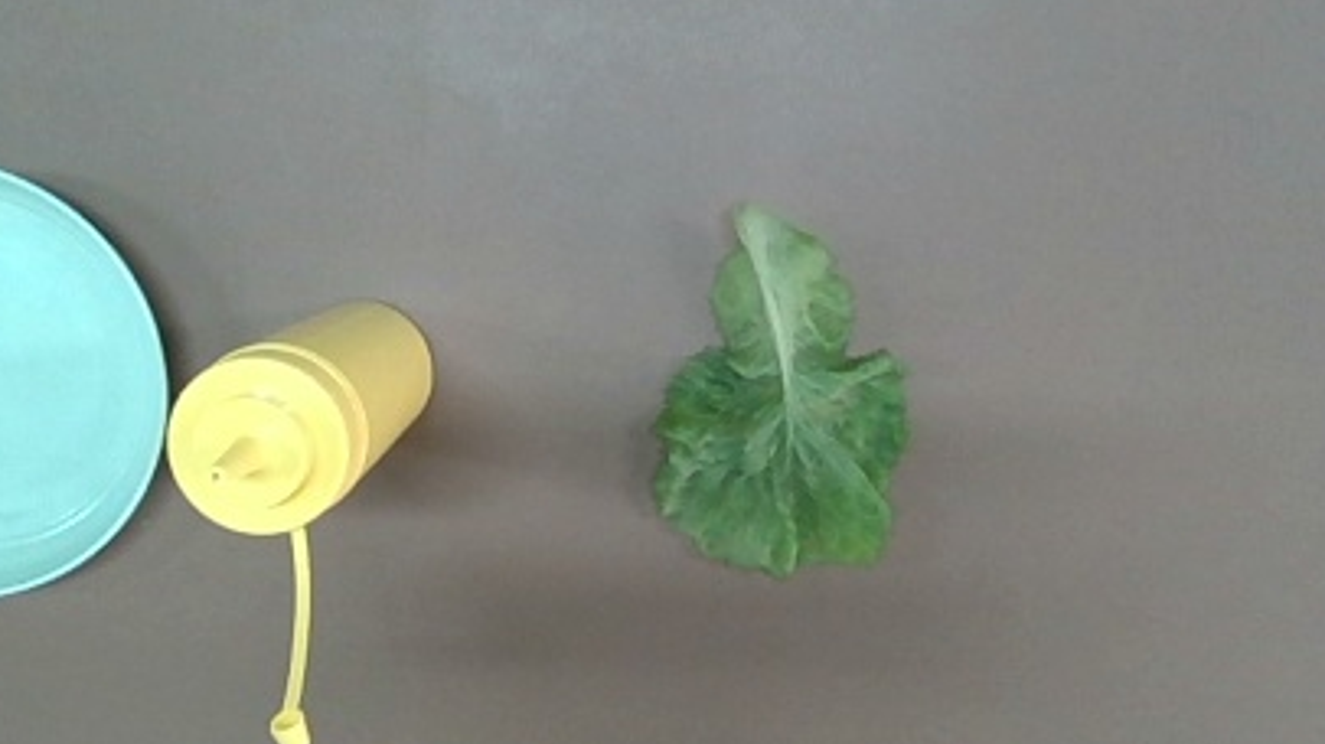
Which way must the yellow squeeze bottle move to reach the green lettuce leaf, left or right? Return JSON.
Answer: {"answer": "right"}
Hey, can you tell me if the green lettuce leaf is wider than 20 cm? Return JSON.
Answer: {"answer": false}
